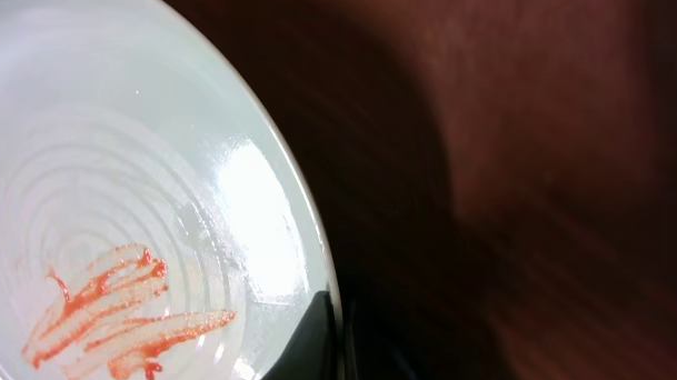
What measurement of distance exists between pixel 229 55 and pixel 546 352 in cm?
13.9

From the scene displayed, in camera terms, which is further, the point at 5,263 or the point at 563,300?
the point at 5,263

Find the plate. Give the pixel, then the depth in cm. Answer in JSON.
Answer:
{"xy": [128, 202], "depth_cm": 11.6}

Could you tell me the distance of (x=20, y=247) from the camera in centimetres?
12.8

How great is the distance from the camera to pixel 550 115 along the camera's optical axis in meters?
0.10

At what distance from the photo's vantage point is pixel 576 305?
105 mm

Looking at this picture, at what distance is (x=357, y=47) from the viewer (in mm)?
116

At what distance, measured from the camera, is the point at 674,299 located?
0.10m

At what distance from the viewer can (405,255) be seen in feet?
0.37

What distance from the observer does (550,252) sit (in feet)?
0.35

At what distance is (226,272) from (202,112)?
50 millimetres

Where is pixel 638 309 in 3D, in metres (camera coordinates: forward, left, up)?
(0.102, -0.085, -0.034)

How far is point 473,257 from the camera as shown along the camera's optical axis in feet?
0.36

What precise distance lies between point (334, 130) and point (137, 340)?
9.8cm

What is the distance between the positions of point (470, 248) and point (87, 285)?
0.426ft

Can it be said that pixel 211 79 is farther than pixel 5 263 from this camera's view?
No

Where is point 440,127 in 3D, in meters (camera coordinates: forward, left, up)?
(0.111, -0.031, 0.019)
